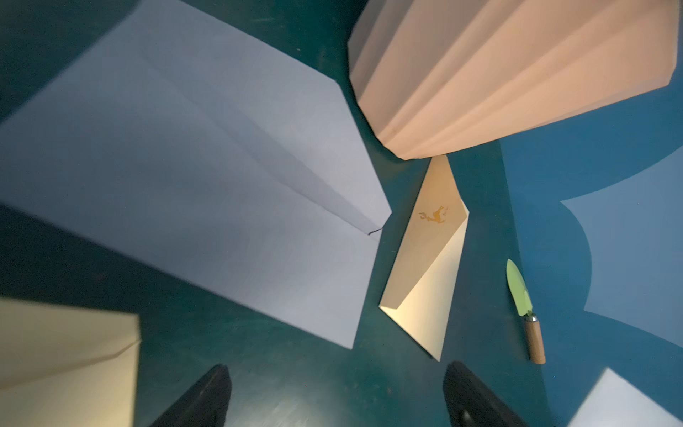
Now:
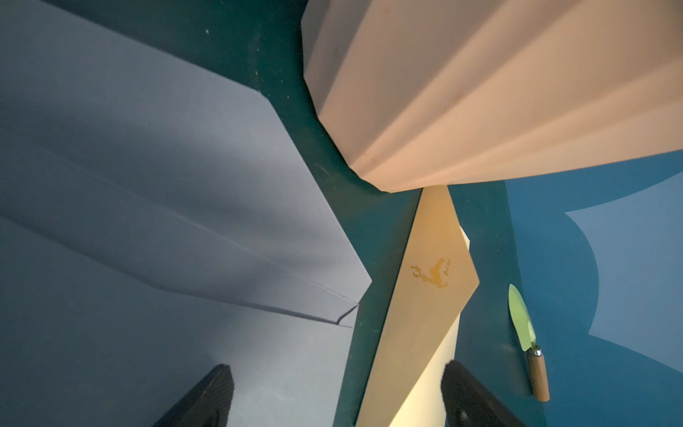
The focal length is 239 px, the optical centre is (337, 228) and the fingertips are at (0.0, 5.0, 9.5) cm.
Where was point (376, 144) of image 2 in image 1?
[396, 118]
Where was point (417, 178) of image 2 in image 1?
[424, 140]
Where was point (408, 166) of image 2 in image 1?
[415, 133]
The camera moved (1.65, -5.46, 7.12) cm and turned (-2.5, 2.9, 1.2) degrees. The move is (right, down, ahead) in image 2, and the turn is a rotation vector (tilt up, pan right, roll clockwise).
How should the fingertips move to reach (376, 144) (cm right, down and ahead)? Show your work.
In image 1: (396, 118)
Lens distortion: small, but non-square pixels can throw off triangulation
Estimated depth ≈ 12.6 cm
Right of the camera ≈ 2.1 cm
Down from the camera ≈ -4.1 cm
From the fingertips = (right, down, depth) - fingertips = (2.1, -4.1, 12.6) - (0.0, 5.0, 9.5) = (2.1, -9.1, 3.1) cm
Would the fingertips close on that exact spot? no
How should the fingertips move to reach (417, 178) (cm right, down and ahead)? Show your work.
In image 1: (424, 140)
Lens distortion: small, but non-square pixels can throw off triangulation
Estimated depth ≈ 14.1 cm
Right of the camera ≈ 4.7 cm
Down from the camera ≈ -2.8 cm
From the fingertips = (right, down, depth) - fingertips = (4.7, -2.8, 14.1) - (0.0, 5.0, 9.5) = (4.7, -7.8, 4.6) cm
Would the fingertips close on that exact spot? no
